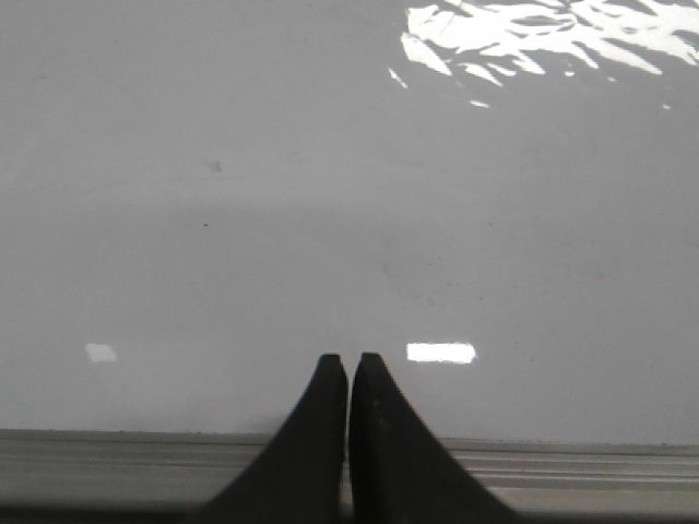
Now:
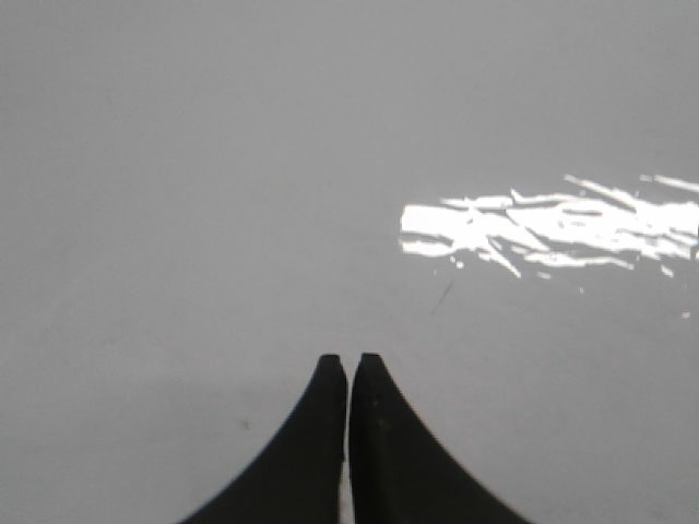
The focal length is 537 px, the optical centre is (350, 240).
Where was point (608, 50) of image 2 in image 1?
out of view
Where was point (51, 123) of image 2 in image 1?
out of view
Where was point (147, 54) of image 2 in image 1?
out of view
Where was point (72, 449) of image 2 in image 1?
[19, 195]
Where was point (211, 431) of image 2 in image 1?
[178, 172]
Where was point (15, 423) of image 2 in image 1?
out of view
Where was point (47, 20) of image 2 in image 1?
out of view
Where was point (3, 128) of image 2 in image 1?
out of view
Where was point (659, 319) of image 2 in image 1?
out of view
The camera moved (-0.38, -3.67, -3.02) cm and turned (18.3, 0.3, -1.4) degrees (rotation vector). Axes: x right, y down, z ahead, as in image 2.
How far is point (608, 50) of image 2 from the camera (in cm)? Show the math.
Same point in image 1: out of view, so can't triangulate
Depth ≈ 23.6 cm
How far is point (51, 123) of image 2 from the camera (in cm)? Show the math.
Same point in image 1: out of view, so can't triangulate
Depth ≈ 23.8 cm
